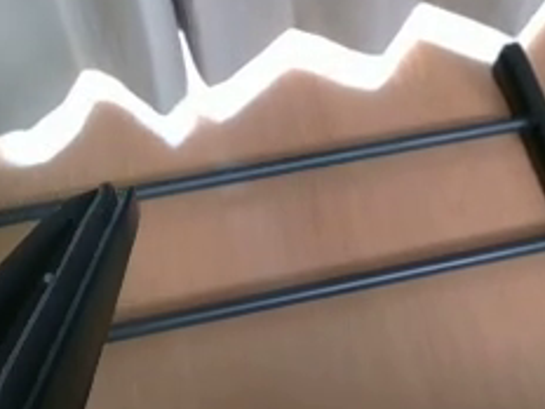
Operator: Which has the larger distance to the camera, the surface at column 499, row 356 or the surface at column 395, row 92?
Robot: The surface at column 395, row 92
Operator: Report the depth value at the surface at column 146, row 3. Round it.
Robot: Approx. 84 cm
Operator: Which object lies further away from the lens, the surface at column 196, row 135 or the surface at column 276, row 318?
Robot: The surface at column 196, row 135
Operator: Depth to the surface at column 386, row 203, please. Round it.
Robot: Approx. 89 cm
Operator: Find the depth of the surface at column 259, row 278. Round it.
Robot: Approx. 85 cm
